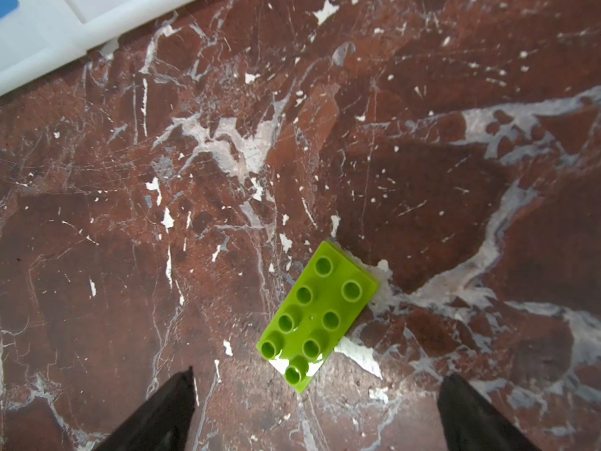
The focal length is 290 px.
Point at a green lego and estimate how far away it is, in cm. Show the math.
Pixel: (333, 290)
Opposite edges: (275, 367), (352, 261)
Apparent size = sqrt((352 - 275)**2 + (367 - 261)**2) = 131 px
Physical size ~ 6.4 cm
Depth = focal length * physical size / apparent size = 290 * 6.4 / 131 = 14.2 cm
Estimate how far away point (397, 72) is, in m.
0.132
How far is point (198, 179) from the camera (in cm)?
17.2
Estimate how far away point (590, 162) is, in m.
0.108
